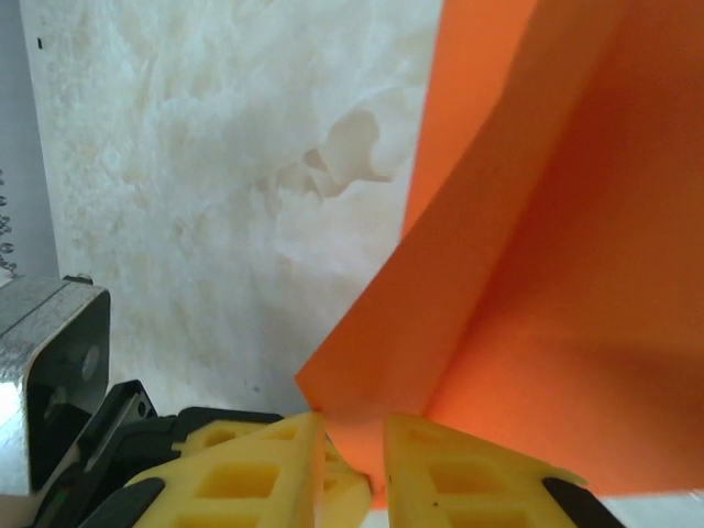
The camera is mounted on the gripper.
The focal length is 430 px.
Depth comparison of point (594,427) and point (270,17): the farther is point (270,17).
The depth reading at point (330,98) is 157mm.
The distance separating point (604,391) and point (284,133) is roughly 144mm.
